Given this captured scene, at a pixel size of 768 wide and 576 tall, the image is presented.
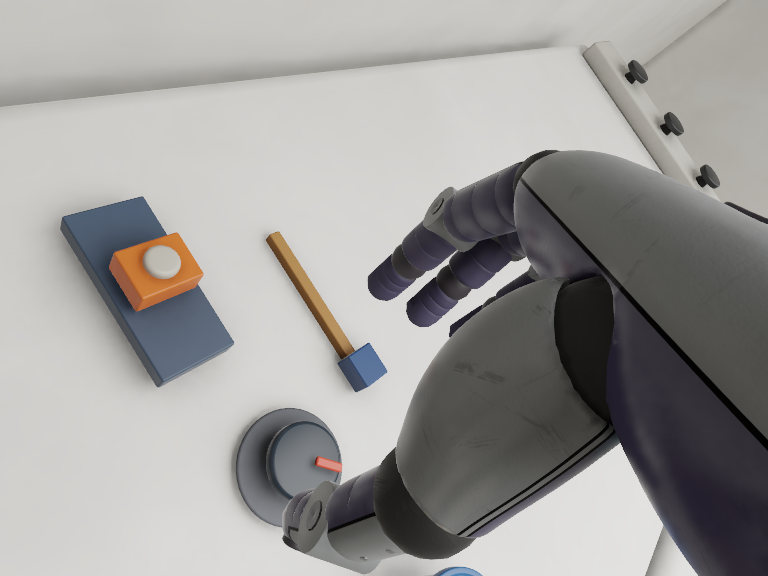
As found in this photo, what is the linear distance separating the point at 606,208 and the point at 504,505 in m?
0.056

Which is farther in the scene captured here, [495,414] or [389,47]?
[389,47]

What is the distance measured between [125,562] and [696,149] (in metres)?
3.413

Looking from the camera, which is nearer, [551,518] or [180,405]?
[180,405]

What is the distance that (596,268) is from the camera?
8.3cm

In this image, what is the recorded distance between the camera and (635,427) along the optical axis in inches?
2.55

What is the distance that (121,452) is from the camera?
0.395 metres

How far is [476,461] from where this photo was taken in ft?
0.282

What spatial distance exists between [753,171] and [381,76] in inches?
113.73

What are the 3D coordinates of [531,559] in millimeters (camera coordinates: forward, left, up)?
(582, -171, -315)

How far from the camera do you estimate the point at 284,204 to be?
1.927 feet

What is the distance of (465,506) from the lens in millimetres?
91

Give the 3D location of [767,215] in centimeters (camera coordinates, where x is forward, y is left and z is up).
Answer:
(283.3, -216.5, 40.9)

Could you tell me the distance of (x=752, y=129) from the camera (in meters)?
2.733

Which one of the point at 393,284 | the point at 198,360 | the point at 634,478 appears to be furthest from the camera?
the point at 634,478

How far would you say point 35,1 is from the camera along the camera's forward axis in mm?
456

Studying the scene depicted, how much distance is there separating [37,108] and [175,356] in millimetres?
278

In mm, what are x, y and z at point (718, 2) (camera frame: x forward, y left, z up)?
(2520, -1680, 1434)

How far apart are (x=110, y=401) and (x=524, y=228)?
401 mm

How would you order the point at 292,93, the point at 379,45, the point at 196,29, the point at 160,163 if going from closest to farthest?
the point at 160,163 → the point at 196,29 → the point at 292,93 → the point at 379,45

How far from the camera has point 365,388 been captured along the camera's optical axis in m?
0.548

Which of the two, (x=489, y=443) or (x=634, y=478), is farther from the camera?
(x=634, y=478)

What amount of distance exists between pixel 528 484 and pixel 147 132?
551mm
